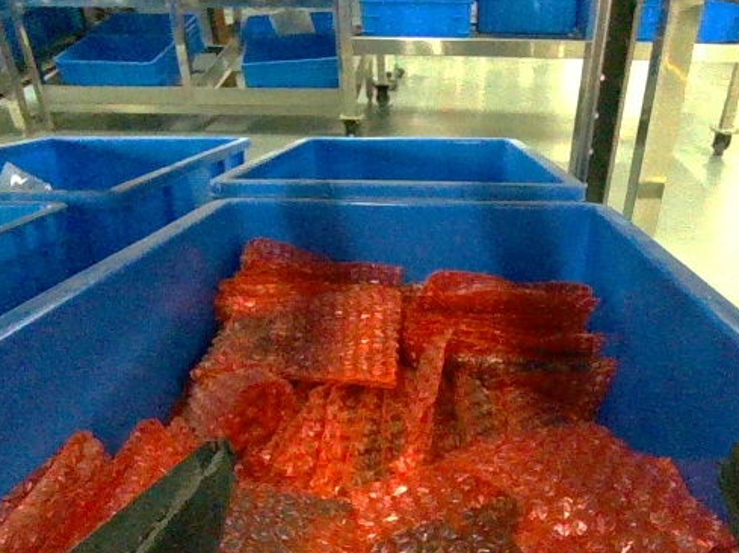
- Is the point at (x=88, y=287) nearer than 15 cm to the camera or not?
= no
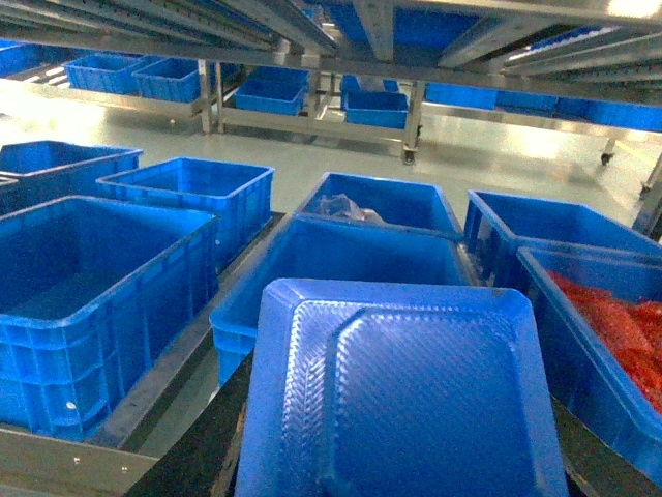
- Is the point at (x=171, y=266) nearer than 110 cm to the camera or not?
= yes
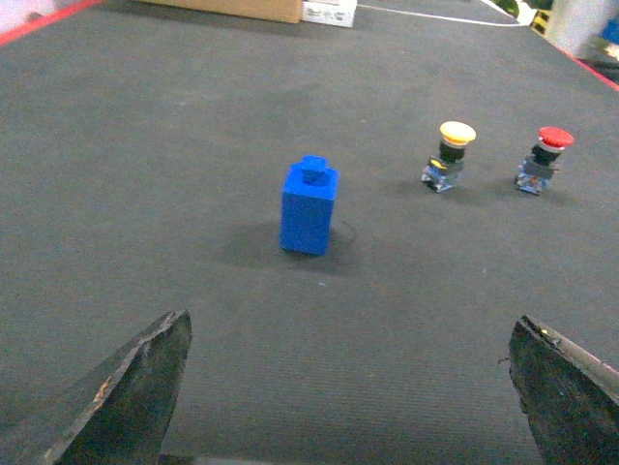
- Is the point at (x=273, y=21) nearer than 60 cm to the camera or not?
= no
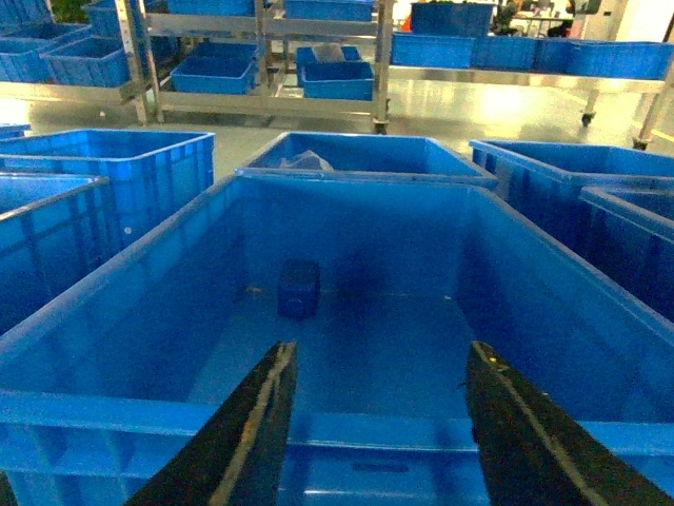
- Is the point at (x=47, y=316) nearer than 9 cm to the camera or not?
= no
